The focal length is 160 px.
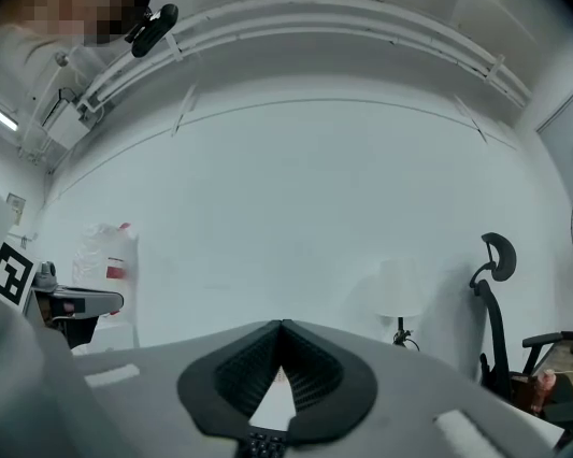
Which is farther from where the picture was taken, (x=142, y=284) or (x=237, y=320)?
(x=142, y=284)

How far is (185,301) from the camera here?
60.0 cm

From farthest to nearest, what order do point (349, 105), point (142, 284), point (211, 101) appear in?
point (211, 101), point (349, 105), point (142, 284)

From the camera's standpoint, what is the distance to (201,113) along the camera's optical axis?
38.28 inches

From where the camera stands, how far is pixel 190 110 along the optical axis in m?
1.083

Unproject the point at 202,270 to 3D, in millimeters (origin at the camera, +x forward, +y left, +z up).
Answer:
(638, 361, -176)

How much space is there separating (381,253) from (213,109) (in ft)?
4.506

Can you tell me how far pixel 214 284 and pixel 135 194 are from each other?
0.851 metres

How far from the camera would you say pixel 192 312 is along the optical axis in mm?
582

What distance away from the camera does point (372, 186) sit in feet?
2.272

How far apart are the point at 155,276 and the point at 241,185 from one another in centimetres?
62.3

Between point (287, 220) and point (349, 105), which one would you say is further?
point (349, 105)

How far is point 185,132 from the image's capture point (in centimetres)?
93.0

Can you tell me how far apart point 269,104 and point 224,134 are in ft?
1.198

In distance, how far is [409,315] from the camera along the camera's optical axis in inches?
14.59

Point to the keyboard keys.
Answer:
[260,455]

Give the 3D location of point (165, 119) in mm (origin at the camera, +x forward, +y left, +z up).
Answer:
(1062, 1038, 962)

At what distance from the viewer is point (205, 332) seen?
551 mm
